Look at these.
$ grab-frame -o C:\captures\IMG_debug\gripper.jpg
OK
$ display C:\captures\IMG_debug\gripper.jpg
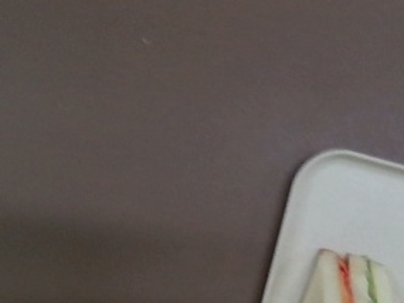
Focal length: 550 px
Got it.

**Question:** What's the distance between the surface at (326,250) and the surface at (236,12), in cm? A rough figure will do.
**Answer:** 18

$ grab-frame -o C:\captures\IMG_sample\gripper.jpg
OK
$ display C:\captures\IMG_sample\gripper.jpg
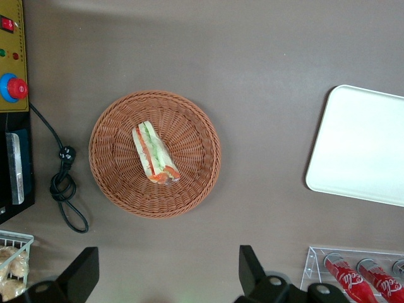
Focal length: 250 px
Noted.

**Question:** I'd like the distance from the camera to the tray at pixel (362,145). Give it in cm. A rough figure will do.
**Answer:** 60

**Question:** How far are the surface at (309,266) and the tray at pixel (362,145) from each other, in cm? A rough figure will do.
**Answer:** 35

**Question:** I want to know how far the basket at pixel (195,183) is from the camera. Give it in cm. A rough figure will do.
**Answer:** 59

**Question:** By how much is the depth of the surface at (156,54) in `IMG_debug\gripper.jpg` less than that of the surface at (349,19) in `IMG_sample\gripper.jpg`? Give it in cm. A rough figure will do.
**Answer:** 15

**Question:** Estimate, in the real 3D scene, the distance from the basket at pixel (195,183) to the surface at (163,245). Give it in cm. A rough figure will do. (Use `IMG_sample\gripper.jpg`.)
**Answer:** 20

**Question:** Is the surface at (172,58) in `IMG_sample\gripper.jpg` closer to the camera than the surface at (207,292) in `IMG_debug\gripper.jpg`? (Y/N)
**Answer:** N.

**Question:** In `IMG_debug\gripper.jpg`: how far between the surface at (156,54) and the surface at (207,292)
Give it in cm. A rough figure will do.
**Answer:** 17

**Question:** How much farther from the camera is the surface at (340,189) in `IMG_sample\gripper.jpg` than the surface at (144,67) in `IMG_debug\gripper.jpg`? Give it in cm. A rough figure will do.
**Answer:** 23

